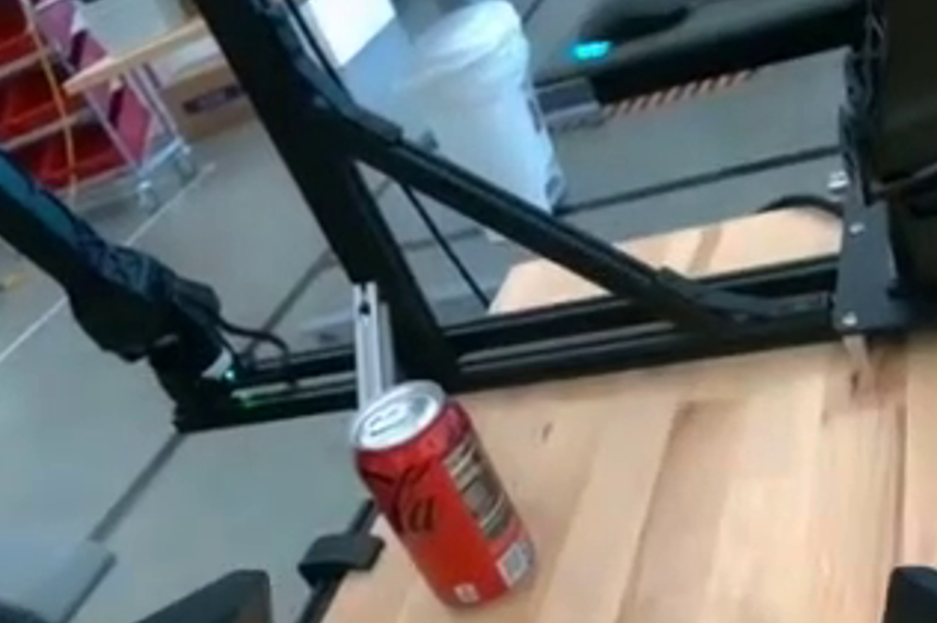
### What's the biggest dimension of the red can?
5.1 inches or so.

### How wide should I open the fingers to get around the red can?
2.4 inches wide.

